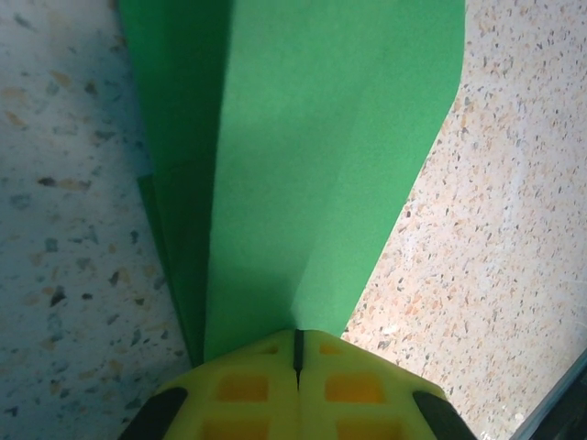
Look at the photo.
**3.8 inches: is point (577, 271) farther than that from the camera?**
yes

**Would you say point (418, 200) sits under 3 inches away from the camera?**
no

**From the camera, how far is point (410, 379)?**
It's roughly 2.6 inches from the lens.

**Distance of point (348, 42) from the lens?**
Maybe 2.9 inches.

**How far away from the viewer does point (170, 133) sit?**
Its depth is about 2.4 inches.

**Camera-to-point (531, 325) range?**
Approximately 8.0 inches.

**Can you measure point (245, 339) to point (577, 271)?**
I'd say 9.9 inches.

